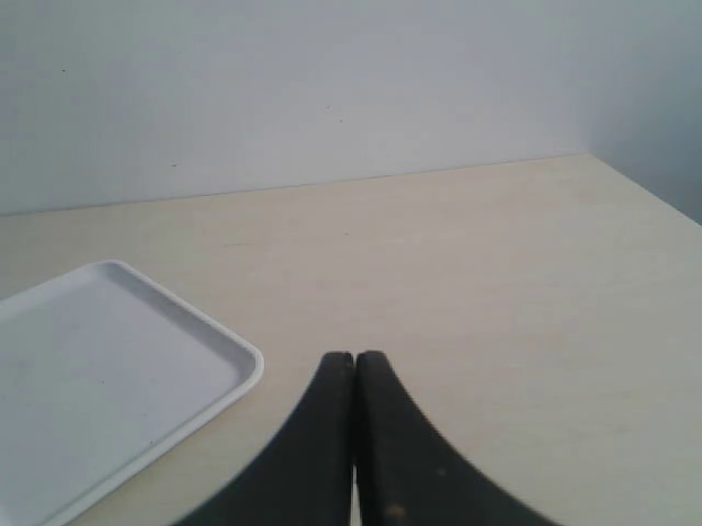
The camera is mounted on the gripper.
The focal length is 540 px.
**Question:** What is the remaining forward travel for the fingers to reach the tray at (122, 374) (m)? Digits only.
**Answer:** 0.25

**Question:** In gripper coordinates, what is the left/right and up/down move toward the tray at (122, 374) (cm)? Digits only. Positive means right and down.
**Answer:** -17, 16

